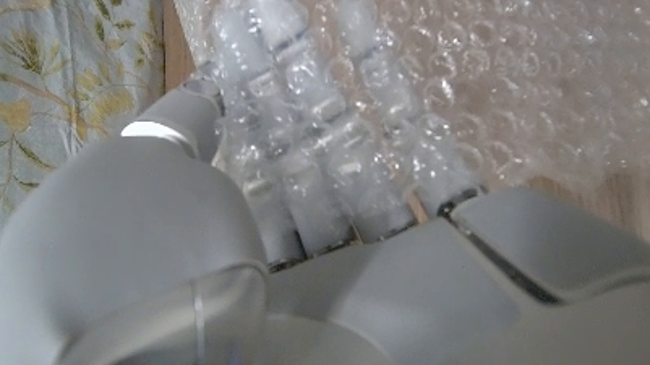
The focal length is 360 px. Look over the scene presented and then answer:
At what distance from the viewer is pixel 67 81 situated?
1.555ft

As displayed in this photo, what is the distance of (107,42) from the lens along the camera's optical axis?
1.747ft

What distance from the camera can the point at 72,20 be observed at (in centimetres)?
49.4

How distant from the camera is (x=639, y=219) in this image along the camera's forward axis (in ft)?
0.781

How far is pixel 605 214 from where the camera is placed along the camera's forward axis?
0.817 ft

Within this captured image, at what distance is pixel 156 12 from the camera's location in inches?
23.97

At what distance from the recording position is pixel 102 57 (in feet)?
1.715

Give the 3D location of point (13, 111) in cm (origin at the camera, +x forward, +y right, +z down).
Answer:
(41.5, -39.3, -8.2)

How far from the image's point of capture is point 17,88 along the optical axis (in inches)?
16.57

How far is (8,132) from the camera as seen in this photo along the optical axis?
408 mm

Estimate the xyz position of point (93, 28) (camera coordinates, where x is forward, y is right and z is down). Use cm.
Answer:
(51.8, -36.3, -22.1)
